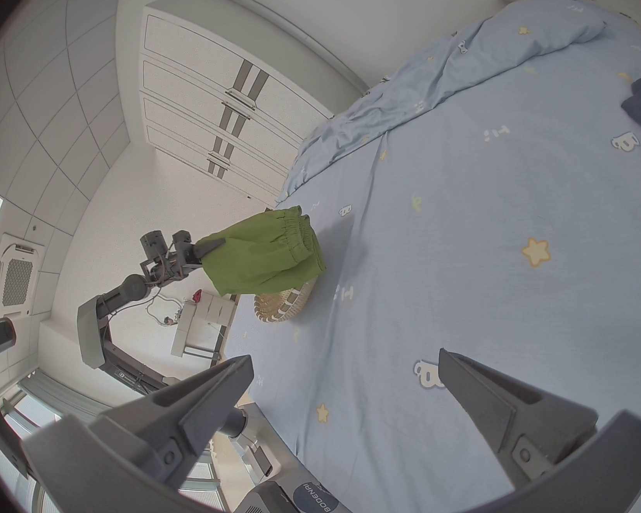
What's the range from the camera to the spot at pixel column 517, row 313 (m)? 0.156
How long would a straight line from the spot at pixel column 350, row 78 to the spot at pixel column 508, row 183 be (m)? 1.599
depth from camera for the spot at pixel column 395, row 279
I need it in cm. 32.1
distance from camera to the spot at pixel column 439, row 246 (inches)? 10.9
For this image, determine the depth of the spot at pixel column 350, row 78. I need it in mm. 1211
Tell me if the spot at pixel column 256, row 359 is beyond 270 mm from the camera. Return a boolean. True
